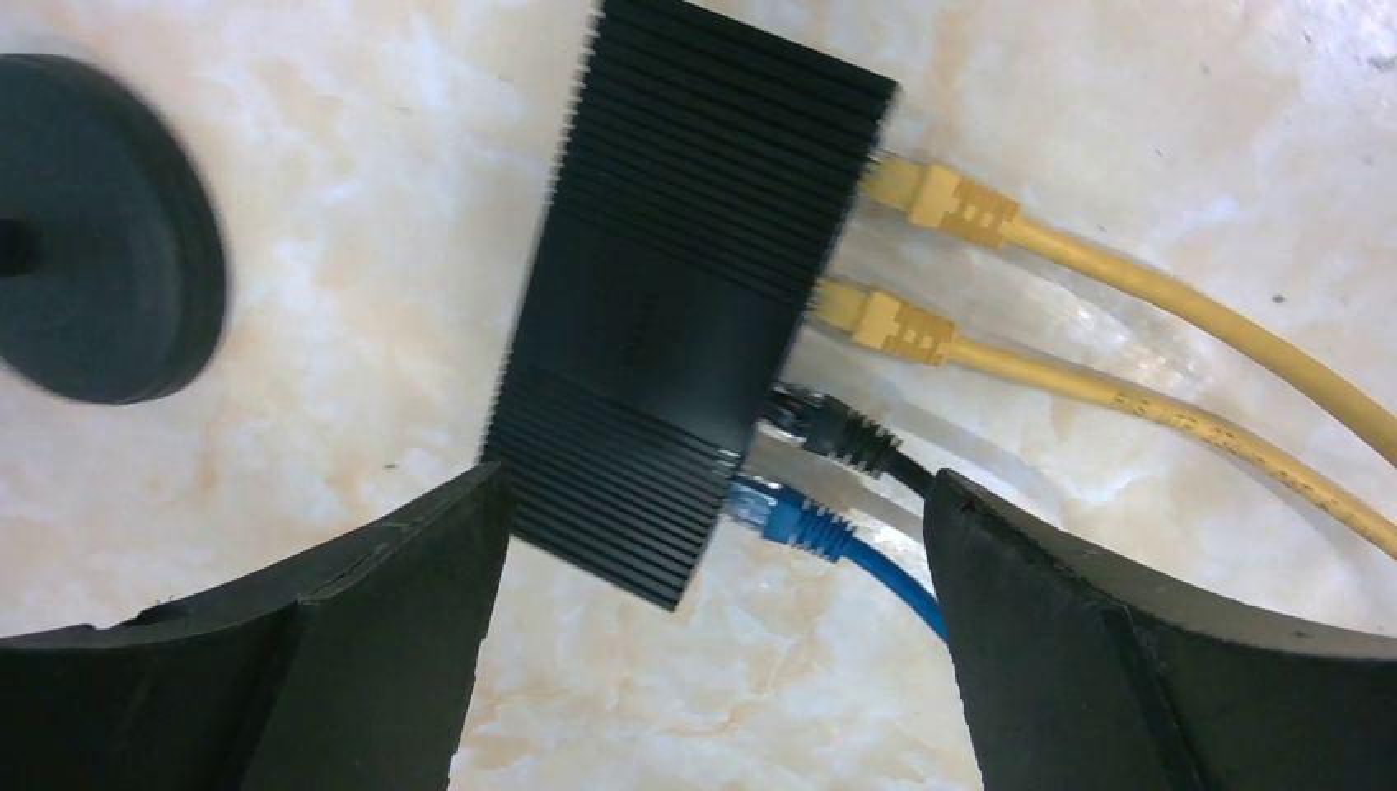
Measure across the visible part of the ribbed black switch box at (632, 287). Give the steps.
Actual span ≈ 6.4 cm
Edge pixels: (535, 250), (787, 347)
Span in the image = √((787 - 535)² + (347 - 250)²) = 270 px
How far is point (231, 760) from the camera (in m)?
0.066
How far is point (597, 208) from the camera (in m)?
0.162
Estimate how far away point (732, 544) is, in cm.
21.1
